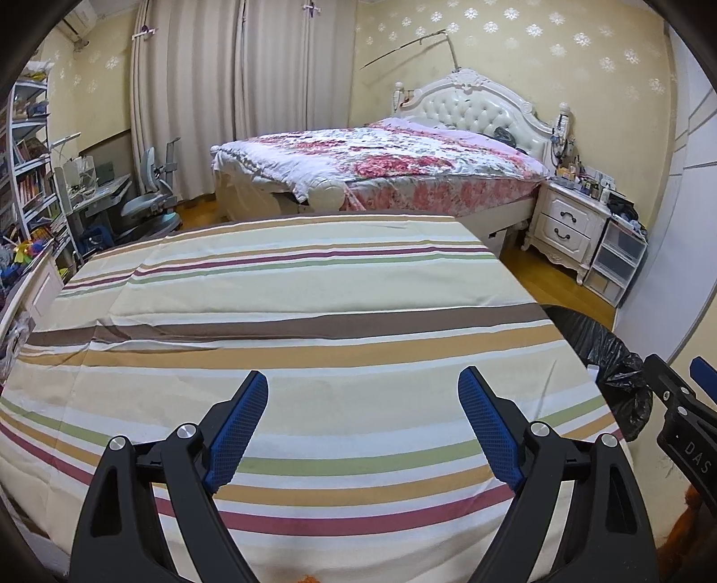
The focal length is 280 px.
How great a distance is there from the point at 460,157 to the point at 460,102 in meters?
1.461

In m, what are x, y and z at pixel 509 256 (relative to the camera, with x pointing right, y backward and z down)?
(1.005, -1.668, -0.307)

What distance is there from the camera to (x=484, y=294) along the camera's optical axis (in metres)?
0.292

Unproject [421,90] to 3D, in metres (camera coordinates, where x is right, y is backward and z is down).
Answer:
(0.607, -2.164, -2.165)

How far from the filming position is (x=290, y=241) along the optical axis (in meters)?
0.380

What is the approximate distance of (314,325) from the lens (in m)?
0.252

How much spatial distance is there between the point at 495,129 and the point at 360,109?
5.944ft

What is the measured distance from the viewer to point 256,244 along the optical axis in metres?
0.372

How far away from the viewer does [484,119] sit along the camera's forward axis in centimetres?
181.4

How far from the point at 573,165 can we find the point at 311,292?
86.79 inches

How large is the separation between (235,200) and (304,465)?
178.1cm

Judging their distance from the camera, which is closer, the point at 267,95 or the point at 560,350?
the point at 560,350

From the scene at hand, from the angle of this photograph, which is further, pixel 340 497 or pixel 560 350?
pixel 560 350

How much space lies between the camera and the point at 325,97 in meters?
2.497

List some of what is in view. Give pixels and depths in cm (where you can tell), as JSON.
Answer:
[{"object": "white nightstand", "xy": [569, 224], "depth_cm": 137.8}, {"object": "bin", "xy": [601, 345]}, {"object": "bare striped cloth", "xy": [314, 292], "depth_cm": 28.9}, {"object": "floral bed", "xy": [381, 166], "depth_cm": 78.1}]

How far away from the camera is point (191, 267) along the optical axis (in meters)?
0.326

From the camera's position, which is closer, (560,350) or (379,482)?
(379,482)

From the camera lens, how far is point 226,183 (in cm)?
166.0
